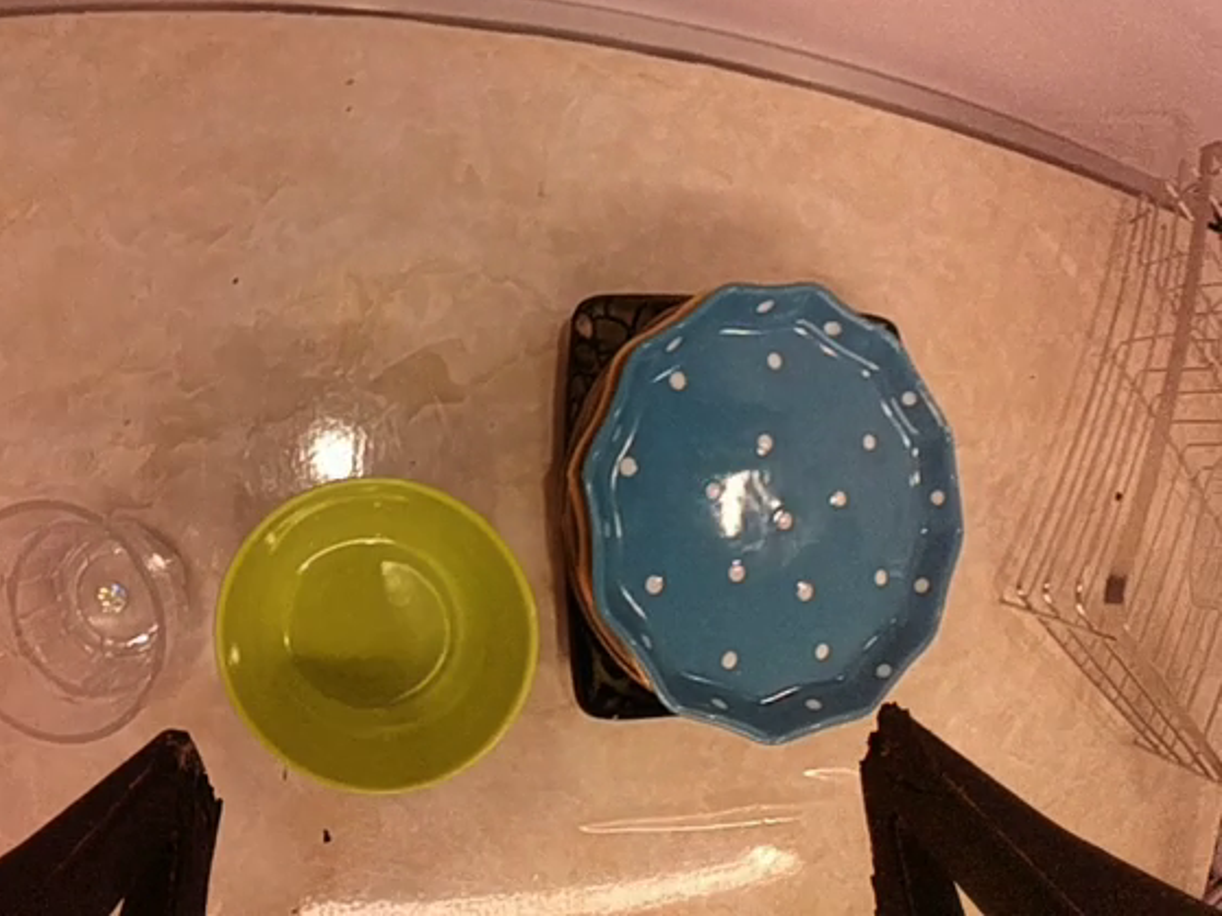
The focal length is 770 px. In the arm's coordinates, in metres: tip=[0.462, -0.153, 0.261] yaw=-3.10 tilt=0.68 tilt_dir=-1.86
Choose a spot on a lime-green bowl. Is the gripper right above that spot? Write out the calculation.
Lime-green bowl: pixel (374, 611)
Spot straight below the gripper: (399, 618)
Gap right in the image ≈ -0.010 m
Gap up in the image ≈ 0.003 m
Image right, in the arm's axes = (cos(yaw), sin(yaw)) = (cos(-3.10), sin(-3.10)) = (-0.999, -0.042)
Image up, in the arm's axes = (-sin(yaw), cos(yaw)) = (0.042, -0.999)
Move = gap right * image right + gap up * image up = -0.010 * (-0.999, -0.042) + 0.003 * (0.042, -0.999) = (0.010, -0.003) m
Goal = tip + move = (0.462, -0.153) + (0.010, -0.003) = (0.472, -0.156) m
Distance to move = sqrt(0.010^2 + (-0.003)^2) = 0.010 m
Lined up (within 0.02 m)? 0.010 < 0.02, so yes
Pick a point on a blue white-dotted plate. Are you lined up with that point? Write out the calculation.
Blue white-dotted plate: pixel (772, 488)
Spot straight below the gripper: (399, 618)
Gap right in the image ≈ 0.156 m
Gap up in the image ≈ 0.049 m
Image right, in the arm's axes = (cos(yaw), sin(yaw)) = (cos(-3.10), sin(-3.10)) = (-0.999, -0.042)
Image up, in the arm's axes = (-sin(yaw), cos(yaw)) = (0.042, -0.999)
Move = gap right * image right + gap up * image up = 0.156 * (-0.999, -0.042) + 0.049 * (0.042, -0.999) = (-0.154, -0.056) m
Goal = tip + move = (0.462, -0.153) + (-0.154, -0.056) = (0.308, -0.209) m
Distance to move = sqrt((-0.154)^2 + (-0.056)^2) = 0.164 m
Lined up (within 0.02 m)? 0.164 >= 0.02, so no
